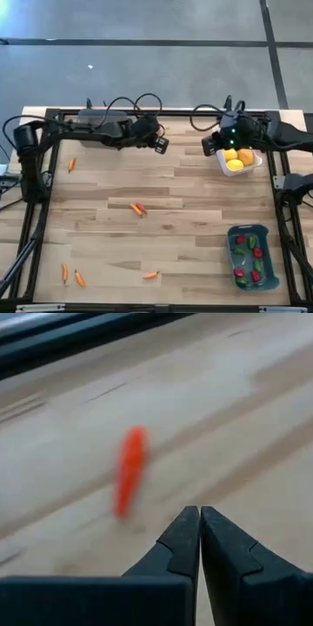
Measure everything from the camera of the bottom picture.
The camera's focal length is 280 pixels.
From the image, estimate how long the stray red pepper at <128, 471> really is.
Looks like 6.4 cm.
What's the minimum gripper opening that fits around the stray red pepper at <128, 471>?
About 1.7 cm.
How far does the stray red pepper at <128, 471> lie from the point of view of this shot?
Close to 18.2 cm.
